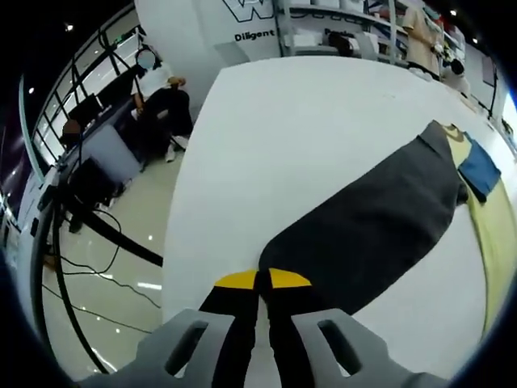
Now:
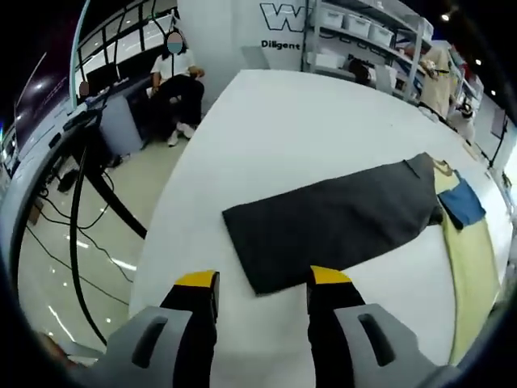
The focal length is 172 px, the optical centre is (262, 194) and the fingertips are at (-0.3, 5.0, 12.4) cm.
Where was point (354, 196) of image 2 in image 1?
[380, 198]
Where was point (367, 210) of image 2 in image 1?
[398, 211]
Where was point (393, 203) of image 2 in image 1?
[421, 194]
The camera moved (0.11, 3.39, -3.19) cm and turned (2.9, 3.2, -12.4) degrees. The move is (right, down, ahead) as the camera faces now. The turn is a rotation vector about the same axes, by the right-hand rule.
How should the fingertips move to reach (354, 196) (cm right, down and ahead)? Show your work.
Same point in image 1: (380, 198)
Lens distortion: too large to triangulate
Depth by eye ≈ 18.0 cm
Right of the camera ≈ 10.6 cm
Down from the camera ≈ 0.3 cm
From the fingertips = (right, down, depth) - fingertips = (10.6, 0.3, 18.0) - (-0.3, 5.0, 12.4) = (10.9, -4.7, 5.6) cm
Would closing now pinch that exact spot? no
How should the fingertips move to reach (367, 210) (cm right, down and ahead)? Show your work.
Same point in image 1: (398, 211)
Lens distortion: too large to triangulate
Depth by eye ≈ 16.5 cm
Right of the camera ≈ 11.7 cm
Down from the camera ≈ 1.8 cm
From the fingertips = (right, down, depth) - fingertips = (11.7, 1.8, 16.5) - (-0.3, 5.0, 12.4) = (12.0, -3.2, 4.1) cm
Would closing now pinch that exact spot? no
